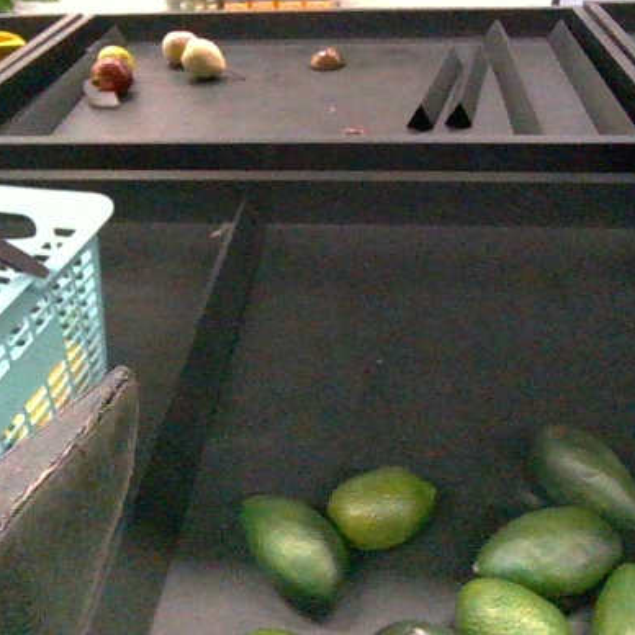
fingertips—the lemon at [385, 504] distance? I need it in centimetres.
42.7
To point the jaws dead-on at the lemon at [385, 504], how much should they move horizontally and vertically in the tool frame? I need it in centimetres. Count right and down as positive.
1.7, 34.3
